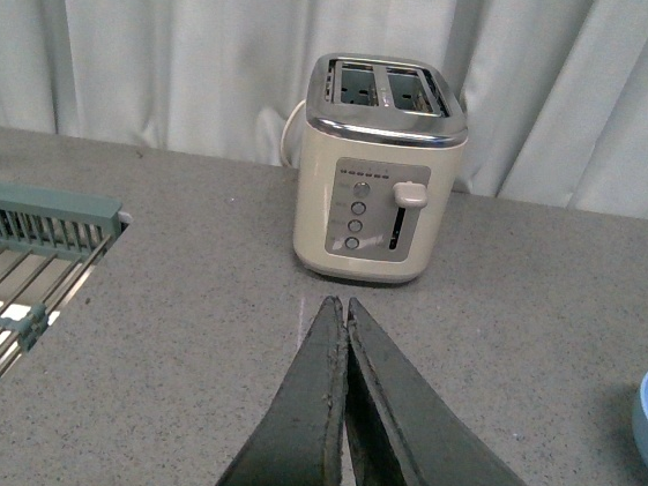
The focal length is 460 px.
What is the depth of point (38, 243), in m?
0.618
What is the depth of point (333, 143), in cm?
40.5
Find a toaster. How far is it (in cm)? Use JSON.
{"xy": [396, 193], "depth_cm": 40.9}
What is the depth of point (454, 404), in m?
0.390
